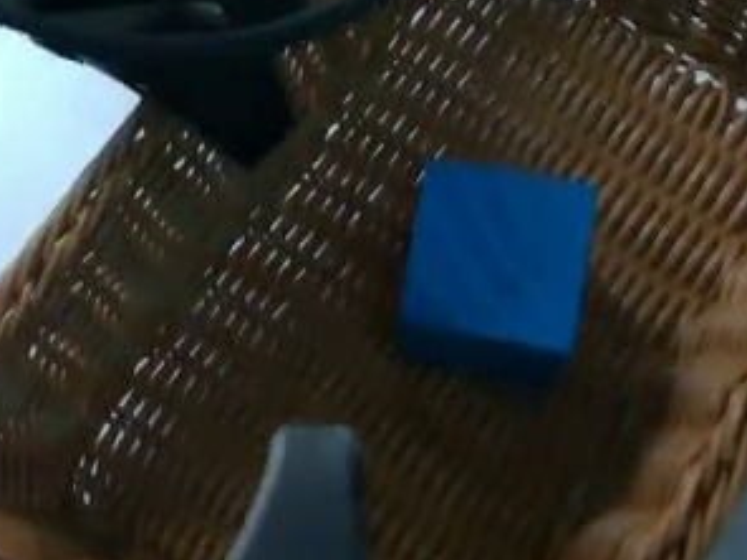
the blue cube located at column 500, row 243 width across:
5 cm.
